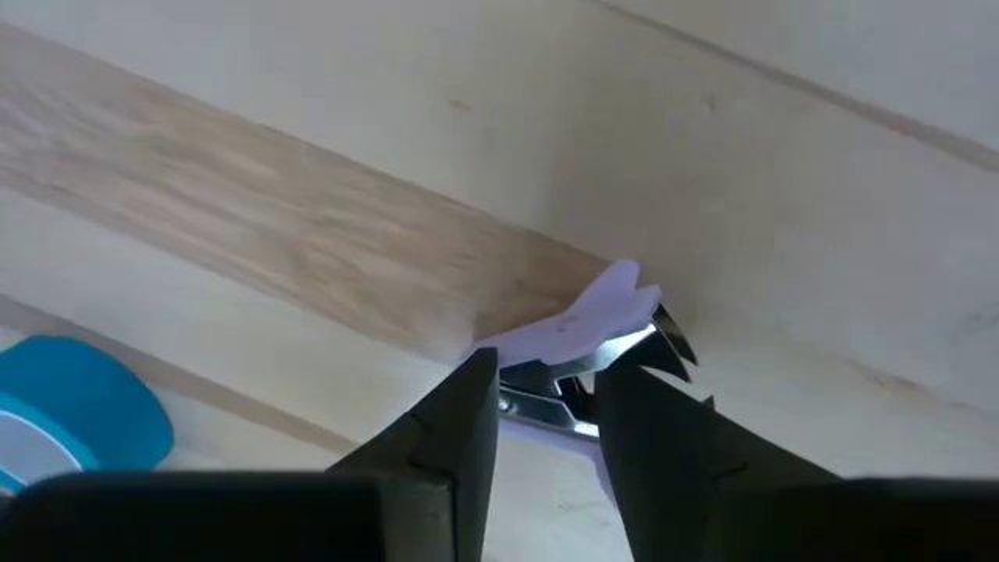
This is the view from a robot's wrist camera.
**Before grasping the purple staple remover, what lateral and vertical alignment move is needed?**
Right: 13 mm, up: 12 mm

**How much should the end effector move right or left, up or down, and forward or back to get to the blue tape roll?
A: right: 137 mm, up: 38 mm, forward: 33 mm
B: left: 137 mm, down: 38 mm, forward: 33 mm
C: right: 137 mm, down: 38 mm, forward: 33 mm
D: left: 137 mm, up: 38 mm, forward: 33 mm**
B

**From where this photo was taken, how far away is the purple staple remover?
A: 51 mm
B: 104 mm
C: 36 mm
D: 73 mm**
B

